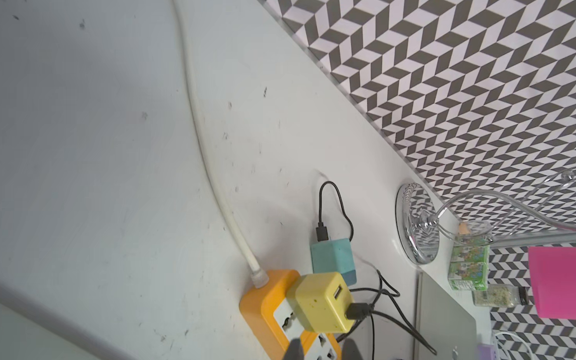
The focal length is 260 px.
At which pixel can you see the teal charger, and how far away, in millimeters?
x=332, y=261, 276 millimeters

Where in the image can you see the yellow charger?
x=320, y=306

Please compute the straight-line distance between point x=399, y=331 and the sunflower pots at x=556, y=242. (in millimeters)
No sunflower pots in view.

